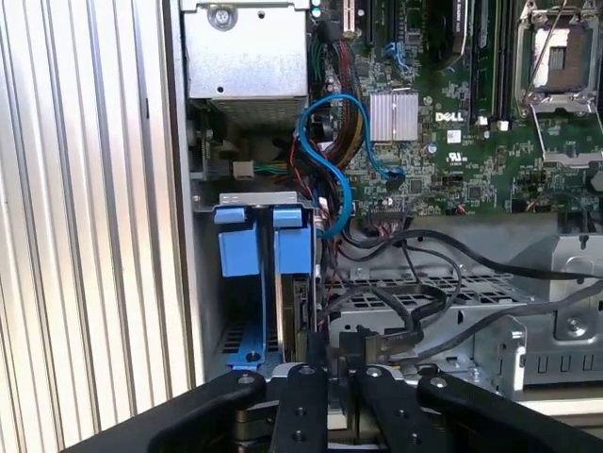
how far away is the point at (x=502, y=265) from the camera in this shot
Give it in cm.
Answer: 32.8 cm
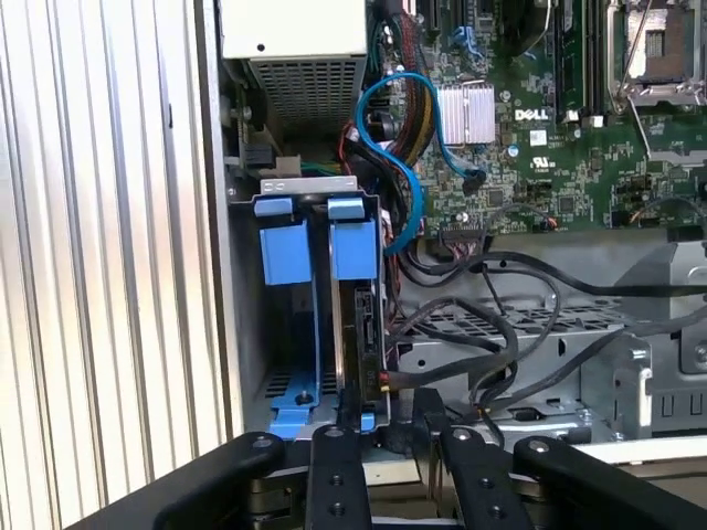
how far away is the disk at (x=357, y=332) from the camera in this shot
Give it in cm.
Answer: 21.0 cm
